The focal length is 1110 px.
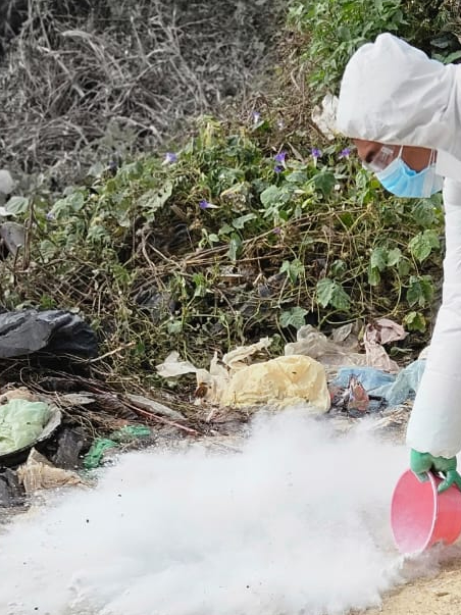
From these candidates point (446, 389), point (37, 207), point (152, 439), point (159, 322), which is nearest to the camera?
point (446, 389)

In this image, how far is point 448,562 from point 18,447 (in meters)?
1.58

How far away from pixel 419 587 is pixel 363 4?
379 cm

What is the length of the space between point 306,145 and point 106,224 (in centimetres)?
110

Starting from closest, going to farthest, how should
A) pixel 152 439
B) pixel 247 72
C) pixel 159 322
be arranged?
pixel 152 439 → pixel 159 322 → pixel 247 72

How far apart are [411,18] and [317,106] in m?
0.70

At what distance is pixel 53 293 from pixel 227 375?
96 cm

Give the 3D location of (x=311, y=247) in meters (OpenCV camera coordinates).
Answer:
(0.36, -0.26, 4.92)

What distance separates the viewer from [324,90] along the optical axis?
582 centimetres

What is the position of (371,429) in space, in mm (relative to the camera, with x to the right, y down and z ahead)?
(498, 431, 3879)

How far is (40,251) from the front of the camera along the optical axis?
16.8 ft

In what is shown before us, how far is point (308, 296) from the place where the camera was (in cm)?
483

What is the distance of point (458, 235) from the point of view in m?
2.92

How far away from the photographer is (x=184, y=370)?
454 cm

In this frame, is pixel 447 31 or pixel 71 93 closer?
pixel 447 31

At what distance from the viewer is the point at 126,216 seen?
520cm

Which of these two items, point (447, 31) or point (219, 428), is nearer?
point (219, 428)

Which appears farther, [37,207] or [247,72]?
[247,72]

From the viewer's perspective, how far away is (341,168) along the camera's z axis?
17.1ft

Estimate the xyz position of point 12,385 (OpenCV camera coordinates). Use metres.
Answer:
(-0.82, 0.29, 4.24)

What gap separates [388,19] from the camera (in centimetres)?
577

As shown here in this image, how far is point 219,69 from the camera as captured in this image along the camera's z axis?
7364 millimetres

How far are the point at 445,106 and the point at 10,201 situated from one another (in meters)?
4.14
